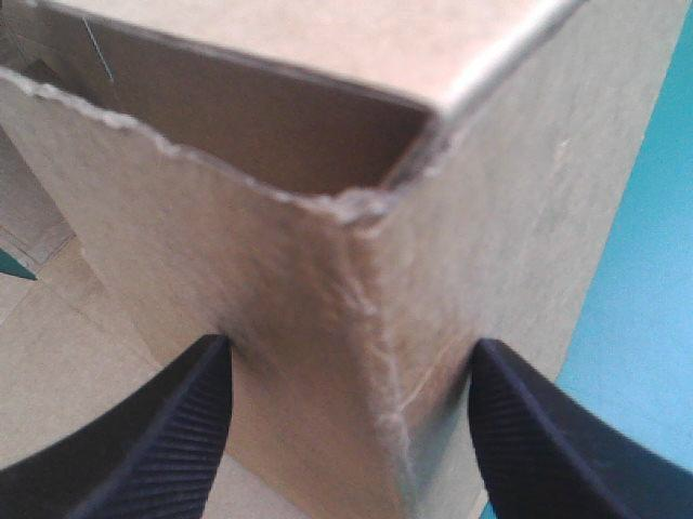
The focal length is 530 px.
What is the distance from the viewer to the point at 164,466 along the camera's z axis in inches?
3.23

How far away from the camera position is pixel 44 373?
247mm

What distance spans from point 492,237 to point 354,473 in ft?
0.220

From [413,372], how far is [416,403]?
0.010 metres

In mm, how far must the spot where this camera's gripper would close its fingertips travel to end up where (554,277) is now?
63

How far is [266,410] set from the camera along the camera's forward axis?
13.7cm

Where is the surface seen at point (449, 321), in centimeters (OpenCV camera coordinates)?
(1.9, 1.6, 9.7)

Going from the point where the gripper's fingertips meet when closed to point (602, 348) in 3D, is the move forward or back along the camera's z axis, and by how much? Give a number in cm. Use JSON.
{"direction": "forward", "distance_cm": 10.6}

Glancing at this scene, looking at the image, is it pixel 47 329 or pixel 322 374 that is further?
pixel 47 329

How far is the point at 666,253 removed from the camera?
0.239m

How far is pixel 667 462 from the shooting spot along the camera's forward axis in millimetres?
75

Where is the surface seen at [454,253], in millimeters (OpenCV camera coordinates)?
(18, 3, 87)

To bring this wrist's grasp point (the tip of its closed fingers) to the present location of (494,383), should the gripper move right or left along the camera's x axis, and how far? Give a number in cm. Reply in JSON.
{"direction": "right", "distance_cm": 2.8}

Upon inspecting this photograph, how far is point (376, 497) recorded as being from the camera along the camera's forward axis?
5.07 inches

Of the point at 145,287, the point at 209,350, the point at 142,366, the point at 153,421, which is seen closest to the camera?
the point at 153,421

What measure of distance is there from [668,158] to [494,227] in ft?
0.691

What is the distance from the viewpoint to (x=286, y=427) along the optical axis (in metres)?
0.136

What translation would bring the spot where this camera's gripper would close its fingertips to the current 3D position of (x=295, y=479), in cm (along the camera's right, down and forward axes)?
(-1.7, 4.5, 4.7)

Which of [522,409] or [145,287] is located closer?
[522,409]

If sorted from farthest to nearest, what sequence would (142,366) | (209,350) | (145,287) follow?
(142,366), (145,287), (209,350)

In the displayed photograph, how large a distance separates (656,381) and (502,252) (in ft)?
0.513

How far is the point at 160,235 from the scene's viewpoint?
0.357 ft

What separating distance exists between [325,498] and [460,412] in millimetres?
60

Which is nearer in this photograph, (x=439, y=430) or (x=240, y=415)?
(x=439, y=430)

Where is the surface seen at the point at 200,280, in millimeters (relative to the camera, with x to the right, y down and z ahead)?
(-29, 9, 109)

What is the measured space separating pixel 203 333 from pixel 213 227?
5.1 cm

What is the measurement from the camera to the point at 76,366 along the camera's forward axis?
0.805ft
